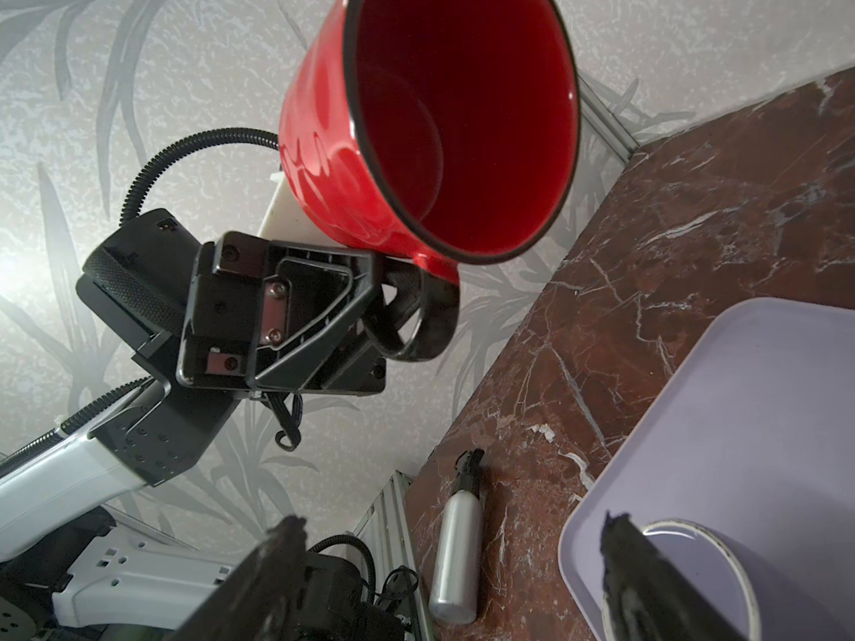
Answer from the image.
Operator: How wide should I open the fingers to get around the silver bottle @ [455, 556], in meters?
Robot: 0.047m
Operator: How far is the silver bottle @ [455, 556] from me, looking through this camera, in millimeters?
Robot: 407mm
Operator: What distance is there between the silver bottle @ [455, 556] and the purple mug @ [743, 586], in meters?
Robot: 0.299m
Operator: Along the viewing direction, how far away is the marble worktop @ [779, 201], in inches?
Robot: 14.8in
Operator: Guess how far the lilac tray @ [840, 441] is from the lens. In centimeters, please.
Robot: 23.5cm
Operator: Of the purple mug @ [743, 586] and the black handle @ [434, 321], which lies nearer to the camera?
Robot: the black handle
